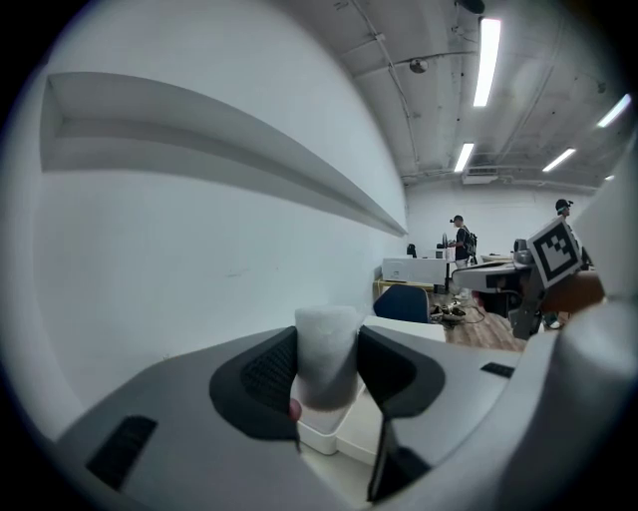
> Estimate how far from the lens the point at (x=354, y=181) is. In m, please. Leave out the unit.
0.798
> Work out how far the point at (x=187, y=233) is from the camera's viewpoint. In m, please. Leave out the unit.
0.322
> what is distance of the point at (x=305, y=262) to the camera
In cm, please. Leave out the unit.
70.6
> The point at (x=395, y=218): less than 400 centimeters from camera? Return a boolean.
True
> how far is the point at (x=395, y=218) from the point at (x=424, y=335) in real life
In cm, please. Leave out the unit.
183.2
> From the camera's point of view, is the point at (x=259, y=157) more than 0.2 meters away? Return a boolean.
True
